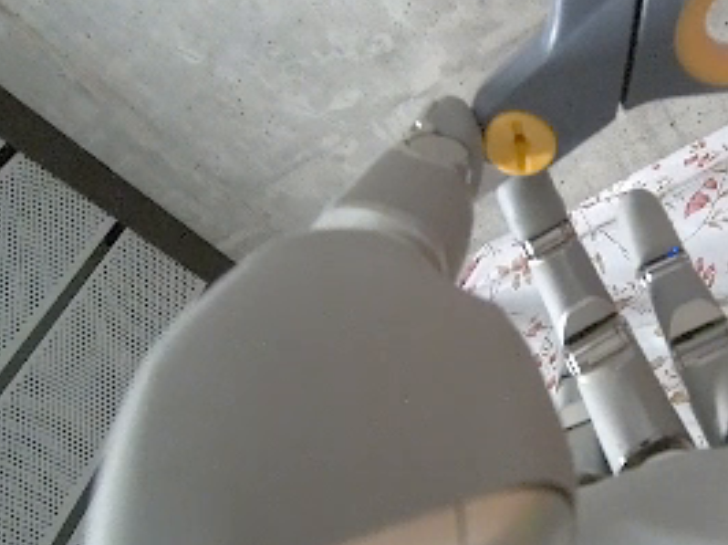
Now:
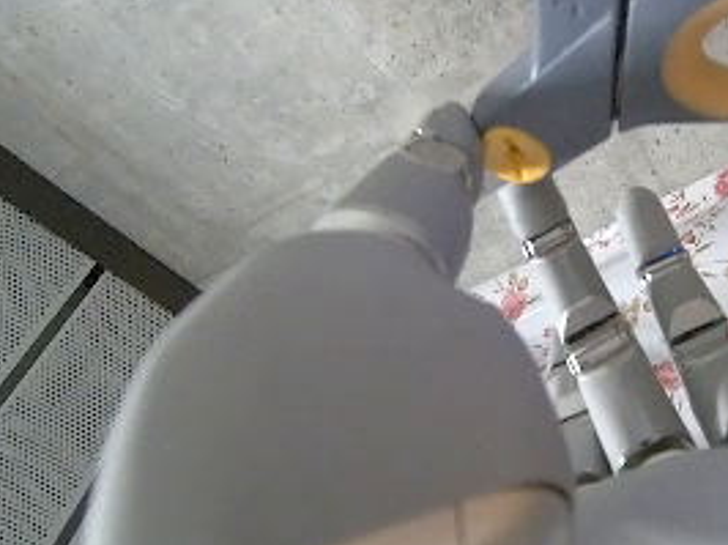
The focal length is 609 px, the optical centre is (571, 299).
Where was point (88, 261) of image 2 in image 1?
[109, 217]
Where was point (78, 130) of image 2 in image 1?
[96, 84]
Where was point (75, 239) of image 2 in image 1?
[95, 195]
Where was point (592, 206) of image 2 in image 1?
[610, 161]
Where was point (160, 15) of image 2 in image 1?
out of view
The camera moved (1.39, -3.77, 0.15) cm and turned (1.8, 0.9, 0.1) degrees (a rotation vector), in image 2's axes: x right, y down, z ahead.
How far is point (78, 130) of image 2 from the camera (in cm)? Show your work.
Same point in image 1: (96, 84)
Lens distortion: small, but non-square pixels can throw off triangulation
Depth ≈ 106.8 cm
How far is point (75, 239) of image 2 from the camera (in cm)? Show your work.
Same point in image 1: (95, 195)
Lens distortion: small, but non-square pixels can throw off triangulation
Depth ≈ 117.8 cm
